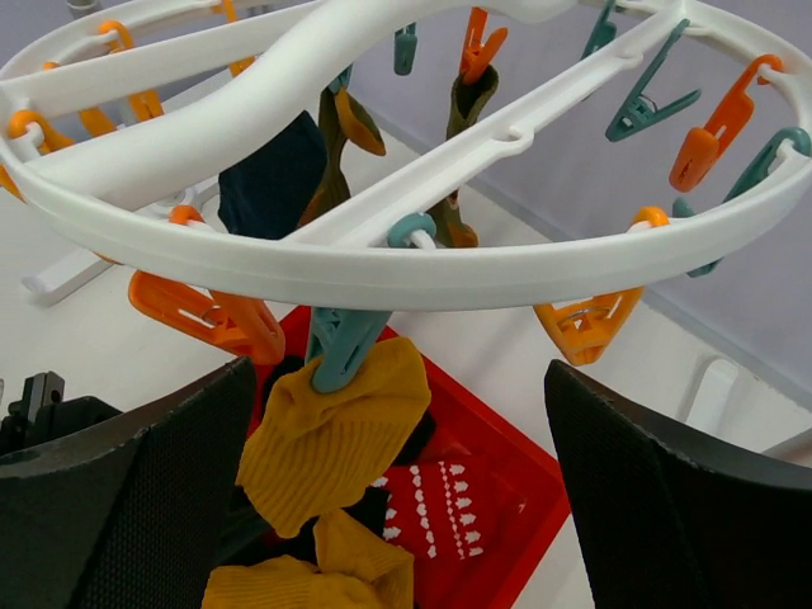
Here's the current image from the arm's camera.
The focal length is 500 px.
- Suppose the mustard-yellow sock at [283, 582] were placed in the yellow sock at [320, 447]'s spot. Would it appear smaller in the camera image than it does now?
= no
- Compared with the left side of the image, does the right side show more or less of the mustard-yellow sock at [283, 582]?
= less
- Suppose a person claims the yellow sock at [320, 447] is closer to the lens than the mustard-yellow sock at [283, 582]. Is that person wrong or right?
= right
- From the middle of the image, which direction, left or right, should a sideways sweep go so that it meets the mustard-yellow sock at [283, 582] on its way to the border?
= left
